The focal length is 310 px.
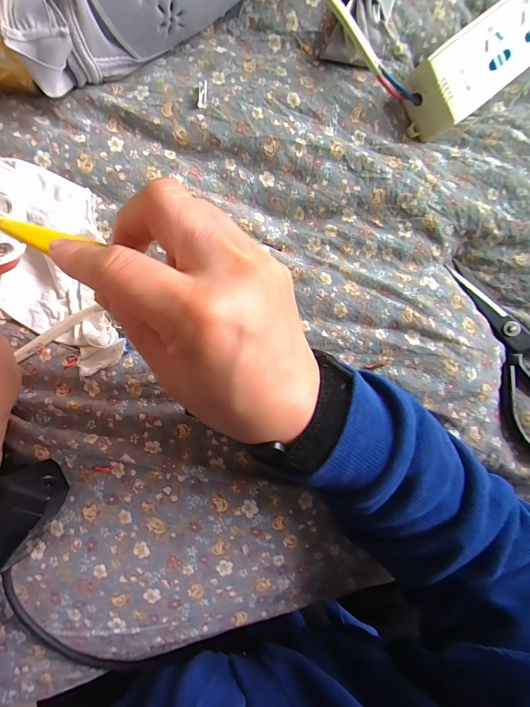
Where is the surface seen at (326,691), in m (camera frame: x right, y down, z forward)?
(0.040, 0.219, 0.199)

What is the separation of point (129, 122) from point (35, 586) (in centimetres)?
35.2

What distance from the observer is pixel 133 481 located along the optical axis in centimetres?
21.6

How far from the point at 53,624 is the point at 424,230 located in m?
0.414

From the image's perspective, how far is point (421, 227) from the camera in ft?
0.806

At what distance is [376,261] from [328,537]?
8.93 inches

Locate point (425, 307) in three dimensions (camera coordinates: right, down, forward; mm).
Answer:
(124, -35, 237)

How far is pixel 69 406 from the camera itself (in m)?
0.214

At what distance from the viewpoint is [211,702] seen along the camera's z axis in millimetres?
193

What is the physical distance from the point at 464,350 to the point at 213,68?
0.296 meters

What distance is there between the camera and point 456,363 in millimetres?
234

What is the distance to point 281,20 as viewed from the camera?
0.246 metres

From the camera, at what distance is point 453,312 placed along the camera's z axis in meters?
0.242

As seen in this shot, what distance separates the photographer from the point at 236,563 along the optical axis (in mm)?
231

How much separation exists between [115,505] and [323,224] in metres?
0.266

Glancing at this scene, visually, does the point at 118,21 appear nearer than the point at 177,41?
Yes

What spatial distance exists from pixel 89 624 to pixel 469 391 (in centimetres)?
33.5

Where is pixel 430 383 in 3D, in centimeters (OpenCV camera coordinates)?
(12.8, 2.3, 23.6)

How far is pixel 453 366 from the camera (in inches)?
9.25

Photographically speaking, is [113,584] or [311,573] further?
[311,573]

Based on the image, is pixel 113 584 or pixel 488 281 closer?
pixel 113 584
